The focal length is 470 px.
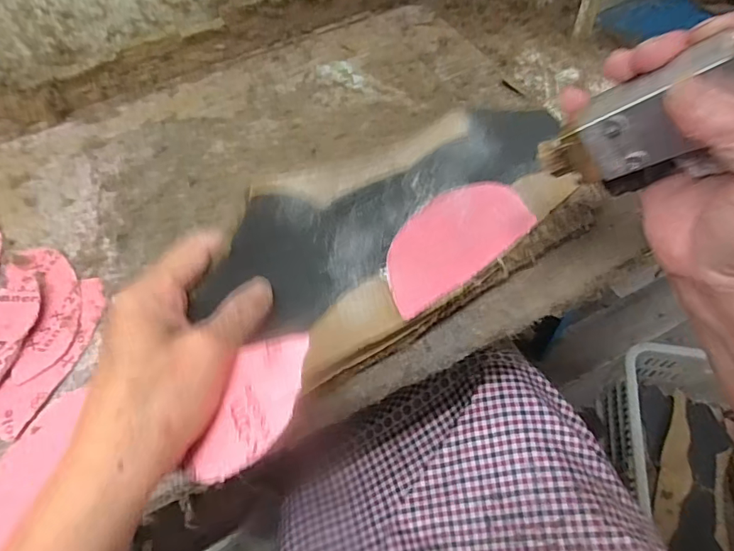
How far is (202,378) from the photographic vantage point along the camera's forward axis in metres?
0.219

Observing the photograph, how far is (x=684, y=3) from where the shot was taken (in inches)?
30.61

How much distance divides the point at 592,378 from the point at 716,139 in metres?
0.970

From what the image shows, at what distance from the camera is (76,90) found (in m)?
0.517

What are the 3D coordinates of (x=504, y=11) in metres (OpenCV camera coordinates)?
(0.169, -0.324, 0.576)

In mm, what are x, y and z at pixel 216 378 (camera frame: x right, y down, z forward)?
(-72, 50, 225)

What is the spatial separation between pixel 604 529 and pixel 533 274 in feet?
0.776

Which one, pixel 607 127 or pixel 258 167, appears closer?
pixel 607 127

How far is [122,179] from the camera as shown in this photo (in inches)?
18.35

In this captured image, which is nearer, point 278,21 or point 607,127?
point 607,127

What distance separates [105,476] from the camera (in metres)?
0.197

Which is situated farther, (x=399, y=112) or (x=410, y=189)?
(x=399, y=112)

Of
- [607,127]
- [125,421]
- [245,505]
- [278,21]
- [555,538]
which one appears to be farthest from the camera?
[245,505]

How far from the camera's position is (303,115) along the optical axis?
1.647 ft

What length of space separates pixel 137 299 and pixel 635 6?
0.933 metres

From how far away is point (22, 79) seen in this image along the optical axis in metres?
0.493

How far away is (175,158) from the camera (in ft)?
1.570

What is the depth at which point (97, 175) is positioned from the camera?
47.4 cm

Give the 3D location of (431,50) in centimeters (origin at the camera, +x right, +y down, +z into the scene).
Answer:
(7.6, -26.4, 55.1)

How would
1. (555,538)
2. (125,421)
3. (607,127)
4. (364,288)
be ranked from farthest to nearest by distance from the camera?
(555,538) > (364,288) > (607,127) > (125,421)

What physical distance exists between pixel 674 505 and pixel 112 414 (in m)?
0.940

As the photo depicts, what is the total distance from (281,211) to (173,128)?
1.003 feet

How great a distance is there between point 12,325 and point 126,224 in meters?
0.120
